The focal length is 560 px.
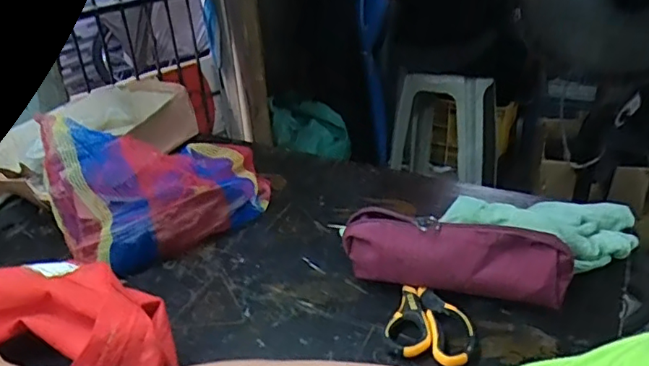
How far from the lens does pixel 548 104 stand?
221.8 cm

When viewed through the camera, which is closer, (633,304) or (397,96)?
(633,304)

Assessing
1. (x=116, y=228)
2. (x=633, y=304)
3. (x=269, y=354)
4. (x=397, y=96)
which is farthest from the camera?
(x=397, y=96)

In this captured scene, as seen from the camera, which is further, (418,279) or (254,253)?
(254,253)

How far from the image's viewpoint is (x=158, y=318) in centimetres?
48.5

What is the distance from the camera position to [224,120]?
2.523m

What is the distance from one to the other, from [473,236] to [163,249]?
0.353 m

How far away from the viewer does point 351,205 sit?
750 mm

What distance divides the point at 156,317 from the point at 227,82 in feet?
6.777

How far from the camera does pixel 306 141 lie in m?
2.140

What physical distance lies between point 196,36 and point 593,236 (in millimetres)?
2037

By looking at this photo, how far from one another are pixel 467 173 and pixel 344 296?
1.648 meters

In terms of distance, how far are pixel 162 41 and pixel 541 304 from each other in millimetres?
2222

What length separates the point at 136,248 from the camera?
0.633 m

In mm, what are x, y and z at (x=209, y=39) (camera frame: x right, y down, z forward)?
(-486, -605, 2362)

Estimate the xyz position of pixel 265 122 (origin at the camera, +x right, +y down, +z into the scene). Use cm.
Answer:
(-16.6, -17.0, 157.4)

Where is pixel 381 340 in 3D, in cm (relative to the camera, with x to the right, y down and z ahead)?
(5.4, 14.7, 52.5)

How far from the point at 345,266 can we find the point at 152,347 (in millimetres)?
244

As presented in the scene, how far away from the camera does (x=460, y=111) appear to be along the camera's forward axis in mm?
1944

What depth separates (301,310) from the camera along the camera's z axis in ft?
1.890

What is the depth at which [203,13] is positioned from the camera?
2.313 meters

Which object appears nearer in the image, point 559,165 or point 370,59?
point 559,165

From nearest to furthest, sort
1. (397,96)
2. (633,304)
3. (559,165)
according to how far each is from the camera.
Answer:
(633,304) < (559,165) < (397,96)
